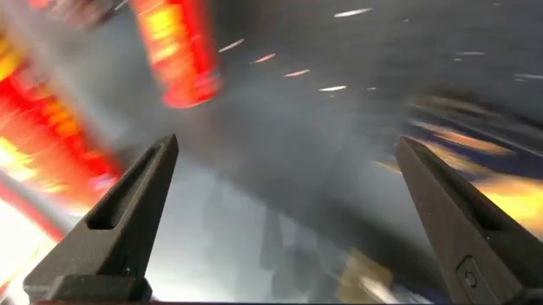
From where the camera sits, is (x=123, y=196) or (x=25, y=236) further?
(x=25, y=236)

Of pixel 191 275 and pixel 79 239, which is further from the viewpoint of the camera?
pixel 191 275

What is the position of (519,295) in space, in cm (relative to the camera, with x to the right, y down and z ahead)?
(5.2, 3.0, 5.9)

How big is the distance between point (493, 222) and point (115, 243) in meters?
0.100

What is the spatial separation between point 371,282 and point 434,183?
192mm

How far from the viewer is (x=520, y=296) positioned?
59 millimetres

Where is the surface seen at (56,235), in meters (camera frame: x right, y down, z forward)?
(-0.230, 0.089, 0.297)

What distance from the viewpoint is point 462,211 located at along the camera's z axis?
0.078 m

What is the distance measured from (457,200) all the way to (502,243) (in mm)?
17

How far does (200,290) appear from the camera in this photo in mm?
284

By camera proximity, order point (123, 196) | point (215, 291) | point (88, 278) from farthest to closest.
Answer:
point (215, 291)
point (123, 196)
point (88, 278)

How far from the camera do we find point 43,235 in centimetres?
29.8

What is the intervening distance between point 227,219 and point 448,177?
0.252 m

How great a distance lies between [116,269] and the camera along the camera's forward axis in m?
0.071

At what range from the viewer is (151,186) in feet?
0.301

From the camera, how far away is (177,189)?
32.5 centimetres

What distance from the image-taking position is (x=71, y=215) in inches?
12.19

